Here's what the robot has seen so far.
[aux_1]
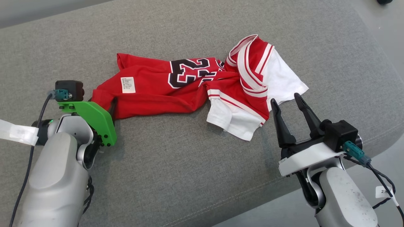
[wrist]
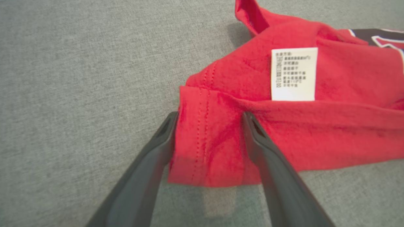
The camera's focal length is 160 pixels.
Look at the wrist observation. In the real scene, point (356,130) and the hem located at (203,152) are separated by 9 cm, point to point.
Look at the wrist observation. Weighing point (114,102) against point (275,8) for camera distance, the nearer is point (114,102).
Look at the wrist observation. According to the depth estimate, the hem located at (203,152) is 9 cm from the camera.
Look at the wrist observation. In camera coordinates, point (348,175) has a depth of 11 cm.
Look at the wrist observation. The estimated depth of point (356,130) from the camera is 9 cm.
